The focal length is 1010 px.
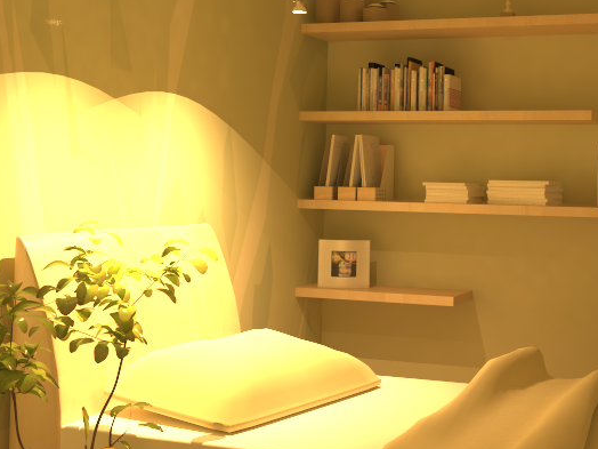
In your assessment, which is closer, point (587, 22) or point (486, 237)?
point (587, 22)

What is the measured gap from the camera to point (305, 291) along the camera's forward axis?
4.63 m

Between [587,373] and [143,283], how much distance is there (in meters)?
2.11

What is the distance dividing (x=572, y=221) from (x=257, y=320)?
1.44 meters

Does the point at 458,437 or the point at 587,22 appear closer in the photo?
the point at 458,437

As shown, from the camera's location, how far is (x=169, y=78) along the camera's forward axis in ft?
12.0

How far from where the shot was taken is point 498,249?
14.9ft

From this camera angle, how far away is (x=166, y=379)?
9.66 feet

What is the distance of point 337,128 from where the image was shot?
487 cm

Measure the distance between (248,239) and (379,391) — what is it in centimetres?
114

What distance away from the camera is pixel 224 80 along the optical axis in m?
4.00

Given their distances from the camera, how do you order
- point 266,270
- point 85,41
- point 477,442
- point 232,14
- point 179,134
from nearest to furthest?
1. point 477,442
2. point 85,41
3. point 179,134
4. point 232,14
5. point 266,270

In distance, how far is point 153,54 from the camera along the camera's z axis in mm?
3559

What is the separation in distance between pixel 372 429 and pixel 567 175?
202 cm

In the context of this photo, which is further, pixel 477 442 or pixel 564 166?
pixel 564 166

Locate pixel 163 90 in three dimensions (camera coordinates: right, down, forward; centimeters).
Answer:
(-48, -47, 363)

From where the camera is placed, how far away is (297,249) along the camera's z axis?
465 centimetres

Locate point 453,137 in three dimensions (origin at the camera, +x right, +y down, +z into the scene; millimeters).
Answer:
(712, -399, 4616)

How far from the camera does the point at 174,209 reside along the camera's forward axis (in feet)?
12.2

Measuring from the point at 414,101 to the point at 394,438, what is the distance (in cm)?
207

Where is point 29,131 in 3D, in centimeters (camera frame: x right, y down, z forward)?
(-78, -27, 302)

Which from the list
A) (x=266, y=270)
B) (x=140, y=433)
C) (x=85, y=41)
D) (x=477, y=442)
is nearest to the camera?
(x=477, y=442)

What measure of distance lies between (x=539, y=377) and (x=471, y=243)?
1.37 meters
